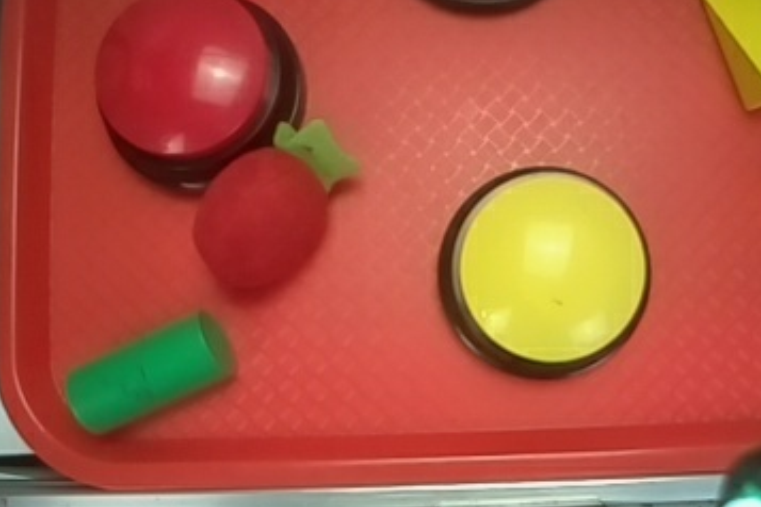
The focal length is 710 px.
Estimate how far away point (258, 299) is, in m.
0.291
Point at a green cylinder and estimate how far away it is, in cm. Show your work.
Pixel: (152, 371)
Edges: (70, 411), (227, 338)
Span in pixels = sqrt((227 - 70)^2 + (411 - 338)^2) = 173 px
True span: about 6.4 cm
Depth = focal length * true span / span in pixels = 710 * 6.4 / 173 = 26.3 cm
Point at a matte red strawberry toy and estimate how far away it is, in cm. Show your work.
Pixel: (261, 216)
Edges: (205, 264), (344, 154)
Span in pixels = sqrt((344 - 205)^2 + (264 - 154)^2) = 177 px
True span: about 6.8 cm
Depth = focal length * true span / span in pixels = 710 * 6.8 / 177 = 27.3 cm
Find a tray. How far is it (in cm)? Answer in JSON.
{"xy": [452, 427], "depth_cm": 28.8}
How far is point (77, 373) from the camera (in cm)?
26.3
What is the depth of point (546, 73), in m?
0.298
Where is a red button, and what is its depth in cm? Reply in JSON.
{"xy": [188, 75], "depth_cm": 26.3}
